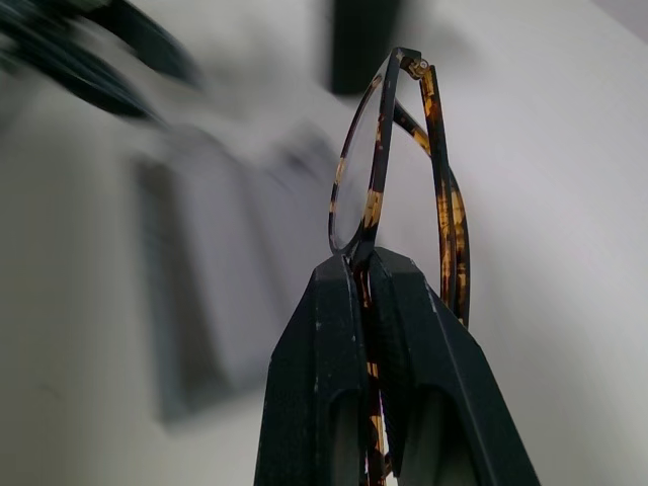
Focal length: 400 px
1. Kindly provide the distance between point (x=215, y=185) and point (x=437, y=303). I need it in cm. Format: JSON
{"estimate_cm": 21.7}
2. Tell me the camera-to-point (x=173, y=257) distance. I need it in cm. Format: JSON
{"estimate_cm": 23.4}
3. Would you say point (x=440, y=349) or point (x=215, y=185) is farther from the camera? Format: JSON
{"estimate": "point (x=215, y=185)"}
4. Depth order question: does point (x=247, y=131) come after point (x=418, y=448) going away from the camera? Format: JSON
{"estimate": true}
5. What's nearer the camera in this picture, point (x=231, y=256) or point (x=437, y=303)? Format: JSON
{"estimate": "point (x=437, y=303)"}
